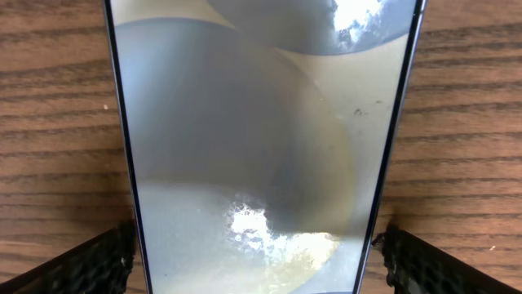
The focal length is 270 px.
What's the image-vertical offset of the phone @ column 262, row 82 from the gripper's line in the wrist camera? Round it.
It's 2 inches up.
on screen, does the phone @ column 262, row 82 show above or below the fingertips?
The phone @ column 262, row 82 appears above the fingertips in the picture.
